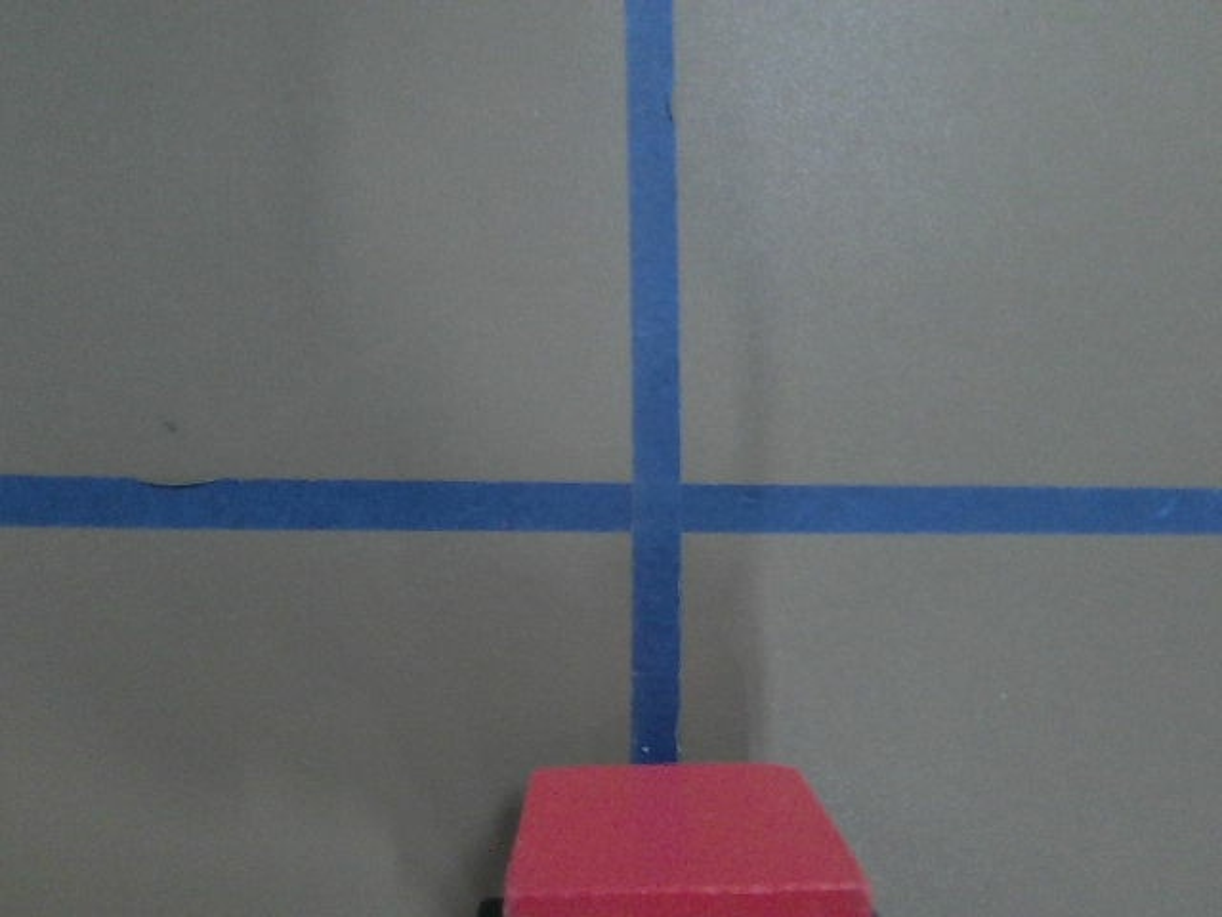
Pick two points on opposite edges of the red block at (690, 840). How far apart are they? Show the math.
Physical size ≈ 5.0 cm
Opposite edges: (516, 840), (844, 840)
Size in pixels = 844 - 516 = 328 px
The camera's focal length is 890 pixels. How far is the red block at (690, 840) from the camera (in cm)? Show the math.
Depth = focal length × physical size / size in pixels = 890 × 5.0 / 328 = 13.6 cm
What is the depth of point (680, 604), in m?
0.18
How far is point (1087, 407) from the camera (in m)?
0.19
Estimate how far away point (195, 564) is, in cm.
17.6
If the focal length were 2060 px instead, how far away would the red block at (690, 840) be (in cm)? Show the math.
Depth = focal length × physical size / size in pixels = 2060 × 5.0 / 328 = 31.4 cm
